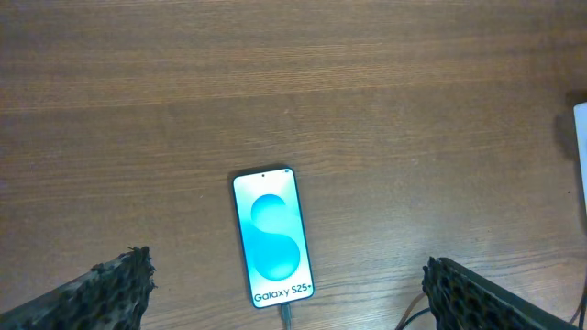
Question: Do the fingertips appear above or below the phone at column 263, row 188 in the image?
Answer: Below.

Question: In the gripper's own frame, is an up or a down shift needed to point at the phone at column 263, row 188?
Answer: Down.

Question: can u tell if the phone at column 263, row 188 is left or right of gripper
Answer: Left.

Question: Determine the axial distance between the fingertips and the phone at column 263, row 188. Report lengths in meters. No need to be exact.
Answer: 0.23 m.

